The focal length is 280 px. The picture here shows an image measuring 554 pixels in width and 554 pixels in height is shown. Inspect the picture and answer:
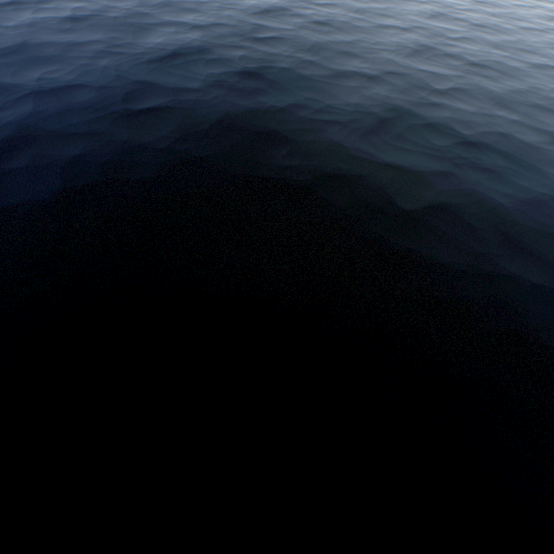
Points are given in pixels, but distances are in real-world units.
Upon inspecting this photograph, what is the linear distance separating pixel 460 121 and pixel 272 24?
25776 millimetres

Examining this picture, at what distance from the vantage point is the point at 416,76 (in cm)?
2858

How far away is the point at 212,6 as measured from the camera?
116ft

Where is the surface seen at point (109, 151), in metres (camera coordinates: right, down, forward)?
(-10.05, -7.56, 16.62)

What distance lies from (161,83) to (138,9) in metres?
19.0

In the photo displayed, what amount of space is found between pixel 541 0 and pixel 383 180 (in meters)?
90.8

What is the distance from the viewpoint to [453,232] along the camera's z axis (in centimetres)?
1566

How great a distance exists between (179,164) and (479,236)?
17.9m

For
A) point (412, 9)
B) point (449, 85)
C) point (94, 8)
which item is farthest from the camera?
point (412, 9)

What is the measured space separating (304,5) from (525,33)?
36.0 metres

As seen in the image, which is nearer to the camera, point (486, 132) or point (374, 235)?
point (374, 235)

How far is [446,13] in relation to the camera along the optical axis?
46.3 meters

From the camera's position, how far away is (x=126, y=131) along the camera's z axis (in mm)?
18000

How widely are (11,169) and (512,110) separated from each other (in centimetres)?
3957

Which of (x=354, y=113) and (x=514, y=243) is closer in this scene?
(x=514, y=243)

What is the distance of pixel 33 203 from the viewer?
1370cm

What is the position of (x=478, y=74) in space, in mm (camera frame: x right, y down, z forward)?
(22433, -22529, 30875)

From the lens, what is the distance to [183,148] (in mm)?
17562

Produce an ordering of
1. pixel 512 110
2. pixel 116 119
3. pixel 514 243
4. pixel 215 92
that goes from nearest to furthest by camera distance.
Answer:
pixel 514 243, pixel 116 119, pixel 215 92, pixel 512 110

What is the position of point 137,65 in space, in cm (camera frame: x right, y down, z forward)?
(-1190, -1802, 2358)

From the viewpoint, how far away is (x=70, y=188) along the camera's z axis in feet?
47.7

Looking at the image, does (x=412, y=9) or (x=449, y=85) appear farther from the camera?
(x=412, y=9)

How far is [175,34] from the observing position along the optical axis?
28578mm
